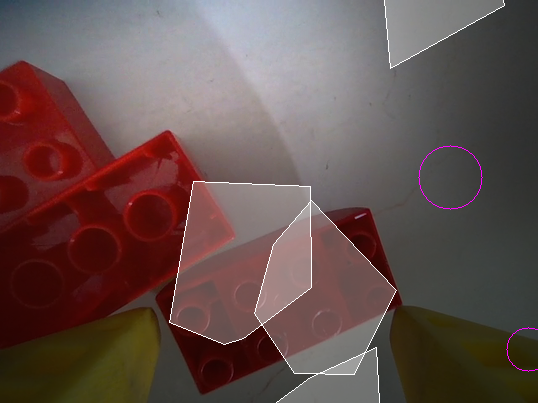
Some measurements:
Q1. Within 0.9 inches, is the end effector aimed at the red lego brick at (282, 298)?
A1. Yep

